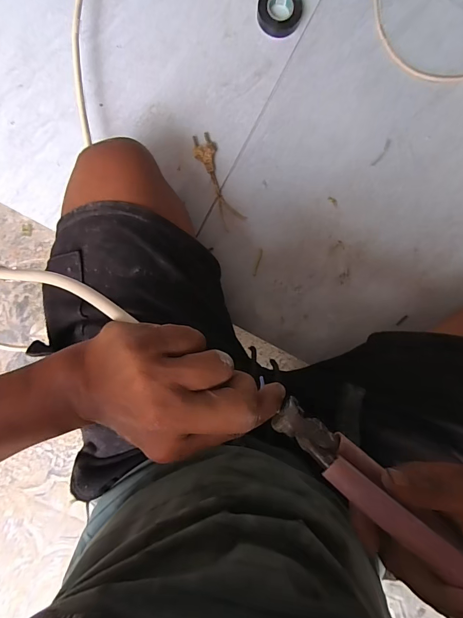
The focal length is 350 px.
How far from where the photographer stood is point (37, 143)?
0.513 meters

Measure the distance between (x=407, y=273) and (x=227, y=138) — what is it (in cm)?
35.1

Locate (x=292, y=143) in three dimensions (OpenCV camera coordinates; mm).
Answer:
(95, -255, 517)

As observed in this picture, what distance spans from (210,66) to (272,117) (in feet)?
0.397

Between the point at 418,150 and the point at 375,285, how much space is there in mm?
218

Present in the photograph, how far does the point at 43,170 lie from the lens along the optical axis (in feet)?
1.693

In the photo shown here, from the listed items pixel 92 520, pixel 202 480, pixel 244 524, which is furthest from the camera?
pixel 92 520

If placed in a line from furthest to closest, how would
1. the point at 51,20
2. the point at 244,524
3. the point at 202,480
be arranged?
the point at 51,20 > the point at 202,480 > the point at 244,524

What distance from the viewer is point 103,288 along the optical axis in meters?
0.365

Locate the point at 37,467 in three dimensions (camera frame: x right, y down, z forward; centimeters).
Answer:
(-38.3, 31.3, 71.9)

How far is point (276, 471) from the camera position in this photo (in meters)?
0.317

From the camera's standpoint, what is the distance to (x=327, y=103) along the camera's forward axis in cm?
51.3

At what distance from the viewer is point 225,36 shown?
50.4 cm

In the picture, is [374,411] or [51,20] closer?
[374,411]

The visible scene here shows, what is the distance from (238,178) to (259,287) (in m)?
0.170

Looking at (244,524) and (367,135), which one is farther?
(367,135)

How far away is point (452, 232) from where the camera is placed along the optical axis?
526mm

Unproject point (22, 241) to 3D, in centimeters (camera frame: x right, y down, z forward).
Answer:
(-39.6, -13.0, 66.7)

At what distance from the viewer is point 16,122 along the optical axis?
511 mm

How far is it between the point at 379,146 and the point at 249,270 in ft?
0.915

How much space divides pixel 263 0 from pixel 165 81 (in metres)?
0.186

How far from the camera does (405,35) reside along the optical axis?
1.638ft
